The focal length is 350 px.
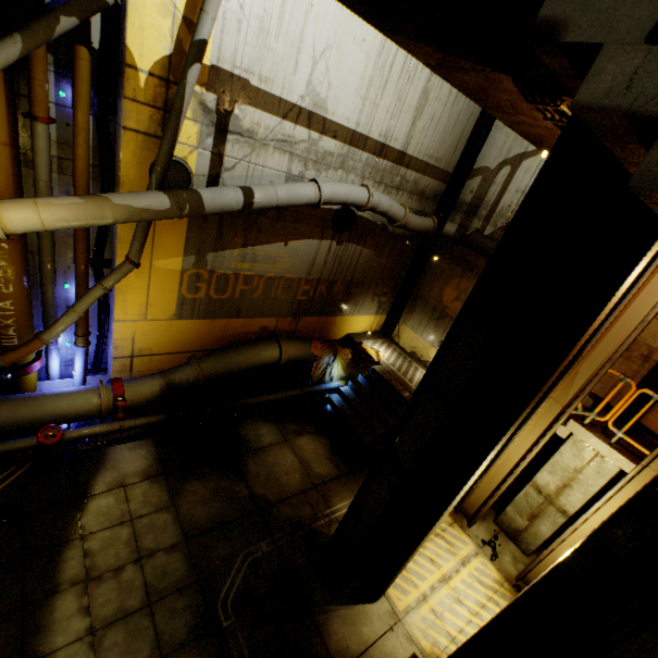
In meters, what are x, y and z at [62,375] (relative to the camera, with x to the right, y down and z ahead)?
(-6.48, 1.14, 8.51)

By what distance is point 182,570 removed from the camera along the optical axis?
597cm

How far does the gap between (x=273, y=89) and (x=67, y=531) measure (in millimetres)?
9094

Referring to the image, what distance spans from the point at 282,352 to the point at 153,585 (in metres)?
5.66

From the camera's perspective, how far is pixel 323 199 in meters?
7.80

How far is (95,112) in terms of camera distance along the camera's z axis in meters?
6.23

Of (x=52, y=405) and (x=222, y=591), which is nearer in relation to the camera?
(x=222, y=591)

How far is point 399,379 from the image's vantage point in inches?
452

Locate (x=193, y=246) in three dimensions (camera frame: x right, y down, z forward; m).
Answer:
(-3.13, -1.91, 8.08)

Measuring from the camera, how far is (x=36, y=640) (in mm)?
4743

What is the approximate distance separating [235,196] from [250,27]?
2.99 metres

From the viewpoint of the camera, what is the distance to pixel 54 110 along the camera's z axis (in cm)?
597

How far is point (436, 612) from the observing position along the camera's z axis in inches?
264

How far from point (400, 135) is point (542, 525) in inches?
415

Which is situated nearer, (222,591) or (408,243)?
(222,591)

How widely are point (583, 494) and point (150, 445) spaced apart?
964 centimetres

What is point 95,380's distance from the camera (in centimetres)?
852

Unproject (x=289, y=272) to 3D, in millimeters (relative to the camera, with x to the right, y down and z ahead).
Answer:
(-1125, -1629, 10049)

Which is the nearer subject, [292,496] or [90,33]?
[90,33]

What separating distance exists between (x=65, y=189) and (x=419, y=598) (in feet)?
34.3

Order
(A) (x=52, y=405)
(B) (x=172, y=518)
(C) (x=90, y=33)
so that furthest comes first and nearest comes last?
(A) (x=52, y=405) → (B) (x=172, y=518) → (C) (x=90, y=33)

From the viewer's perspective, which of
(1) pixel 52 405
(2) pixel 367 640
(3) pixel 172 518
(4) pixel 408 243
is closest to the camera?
(2) pixel 367 640

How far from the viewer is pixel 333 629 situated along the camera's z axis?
593 centimetres
